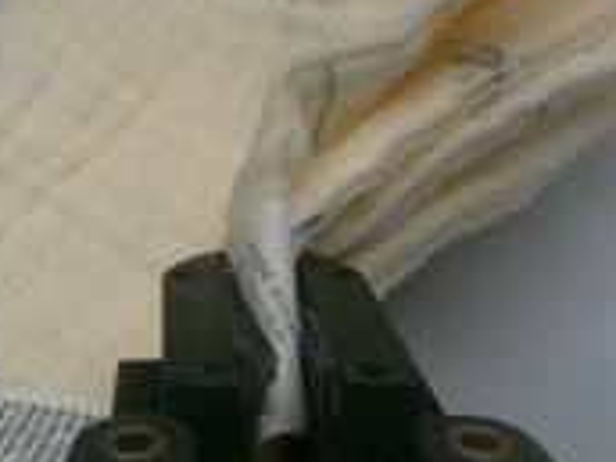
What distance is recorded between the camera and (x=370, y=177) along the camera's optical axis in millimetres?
107

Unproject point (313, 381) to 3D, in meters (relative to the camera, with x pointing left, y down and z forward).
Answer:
(0.000, 0.016, 0.082)

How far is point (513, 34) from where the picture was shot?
0.393ft

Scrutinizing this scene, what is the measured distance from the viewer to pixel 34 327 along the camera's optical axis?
5.60 inches

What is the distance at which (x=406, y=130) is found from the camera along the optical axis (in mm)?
108

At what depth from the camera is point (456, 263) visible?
0.567 ft

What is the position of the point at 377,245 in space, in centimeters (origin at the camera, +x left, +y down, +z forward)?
(-1.0, 0.2, 12.0)

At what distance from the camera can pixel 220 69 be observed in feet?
0.548

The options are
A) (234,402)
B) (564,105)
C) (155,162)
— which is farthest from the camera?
(155,162)

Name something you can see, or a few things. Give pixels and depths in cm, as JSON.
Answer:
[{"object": "cloth", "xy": [148, 73], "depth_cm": 17.1}]

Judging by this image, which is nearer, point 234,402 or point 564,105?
point 234,402

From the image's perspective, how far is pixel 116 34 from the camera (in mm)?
176

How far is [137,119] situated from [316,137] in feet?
0.220

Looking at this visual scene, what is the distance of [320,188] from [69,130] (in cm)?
8.3

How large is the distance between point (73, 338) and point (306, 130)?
0.198 ft

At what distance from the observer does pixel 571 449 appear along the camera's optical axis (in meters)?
0.148

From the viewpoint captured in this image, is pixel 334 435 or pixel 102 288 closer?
pixel 334 435
